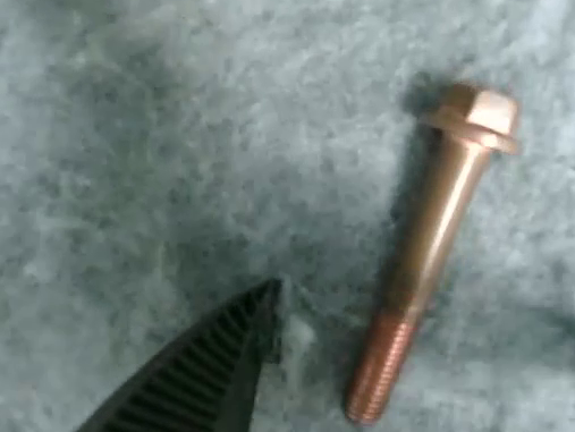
**Question:** From where this photo was taken, how far away is the surface at (431, 69) in centimeters?
**Answer:** 9.6 cm.

**Question:** How much distance separates the camera from the surface at (347, 168) in centimeters?
**Answer:** 10.1 cm.

**Question:** what is distance of the surface at (566, 128) to the camera
(in centimeters)
**Answer:** 9.3 cm.

